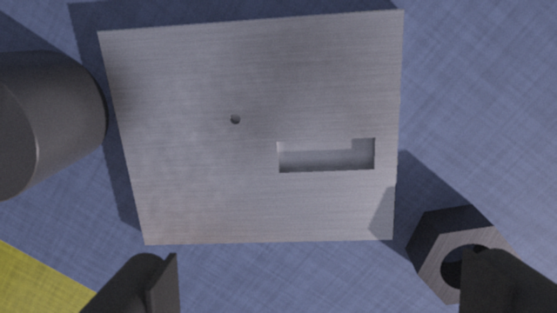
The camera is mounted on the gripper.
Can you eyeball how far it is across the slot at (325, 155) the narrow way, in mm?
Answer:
15mm
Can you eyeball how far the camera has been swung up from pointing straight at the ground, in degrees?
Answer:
20°
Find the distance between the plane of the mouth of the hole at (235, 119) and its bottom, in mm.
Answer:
5mm
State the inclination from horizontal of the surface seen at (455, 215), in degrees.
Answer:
90°
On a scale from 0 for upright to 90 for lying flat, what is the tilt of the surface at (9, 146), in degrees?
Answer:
90°
